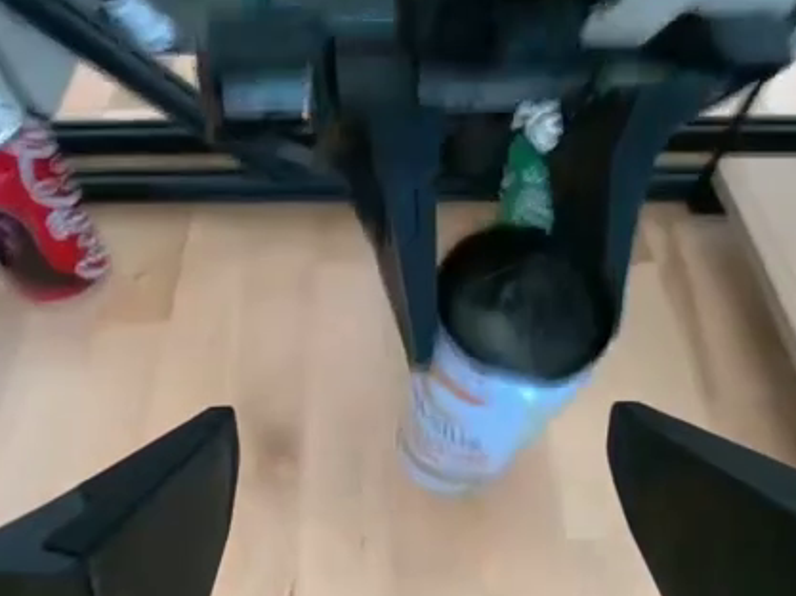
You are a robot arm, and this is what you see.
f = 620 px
teleop check: sideways distance from claw to the red can at (0, 169) (m)? -> left by 0.206 metres
To have my jaws aim straight at the red can at (0, 169), which way in my camera view: up or down? -> up
Please estimate the fingertips' distance from the white can at (483, 409). Answer in m. -> 0.090 metres
Suppose you drive the end effector forward by 0.1 metres. Would you still come up short of the red can at (0, 169)? Yes or no? -> yes
